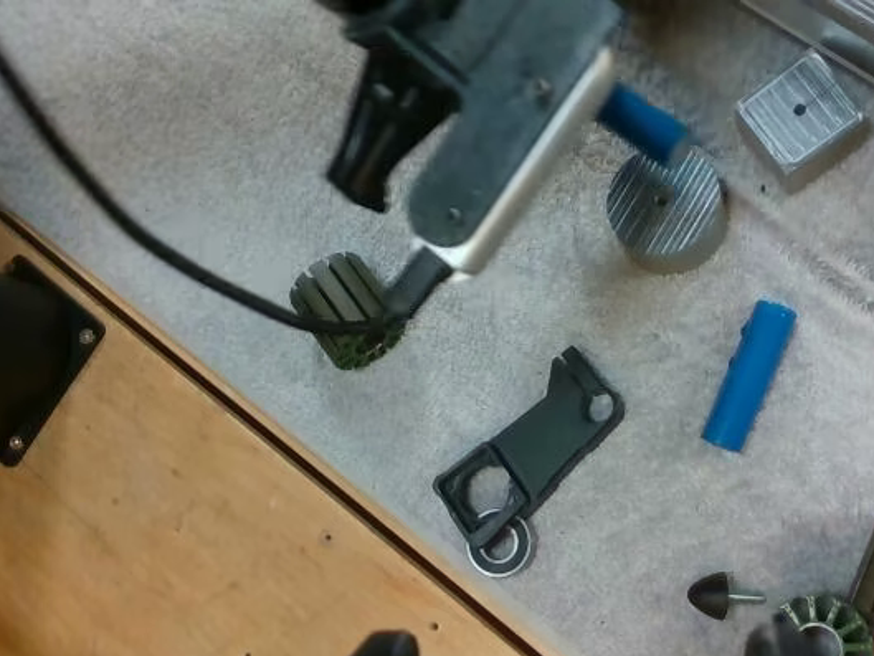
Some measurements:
how wide the smooth blue cylinder located at (767, 331) is? Just about 19 millimetres.
how long is the smooth blue cylinder located at (767, 331) I make the smooth blue cylinder located at (767, 331) about 64 millimetres.
